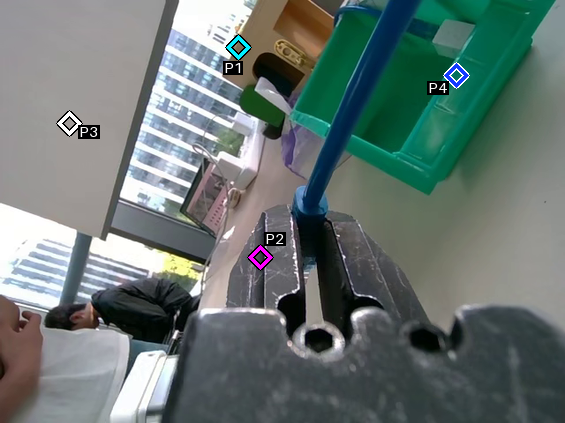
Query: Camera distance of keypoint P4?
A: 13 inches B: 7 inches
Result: B
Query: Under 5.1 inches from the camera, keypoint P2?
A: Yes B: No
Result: A
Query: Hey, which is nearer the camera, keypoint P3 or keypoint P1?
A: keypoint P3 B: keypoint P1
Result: B
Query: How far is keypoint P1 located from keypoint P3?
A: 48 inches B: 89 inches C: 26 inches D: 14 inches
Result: C
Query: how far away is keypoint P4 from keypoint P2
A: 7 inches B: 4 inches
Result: A
